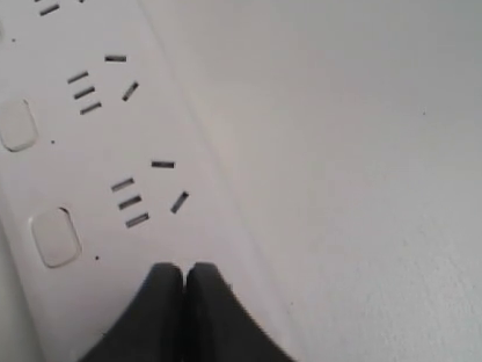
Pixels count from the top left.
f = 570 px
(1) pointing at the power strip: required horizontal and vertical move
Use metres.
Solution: 0.024 left, 0.007 up
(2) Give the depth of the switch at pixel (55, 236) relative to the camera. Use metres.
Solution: 0.180
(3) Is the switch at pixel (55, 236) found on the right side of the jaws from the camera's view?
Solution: Nope
